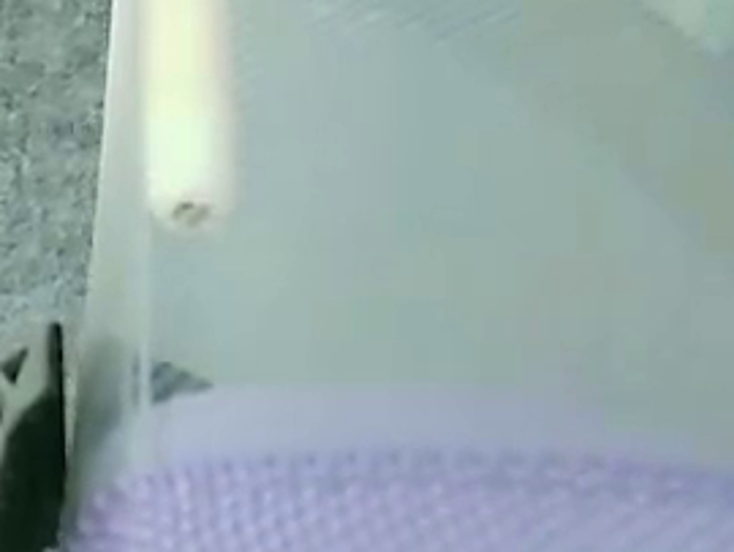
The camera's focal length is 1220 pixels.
Please report the distance between the lens and the surface at <191, 531>. In centimeters, please.
9.1
Which is further into the scene, the surface at <667, 528> or the surface at <23, 409>?
surface at <23, 409>
The surface at <308, 501> and the surface at <39, 523>: how much farther off is the second one? In centimeters, please.
2.3
the surface at <623, 534> further than 20cm from cam
Nope.
depth from camera for the surface at <28, 518>
In centimeters, please.
11.0
Judging from the image, how far is the surface at <623, 534> from the surface at <39, 523>? In centimeters, please.
5.3
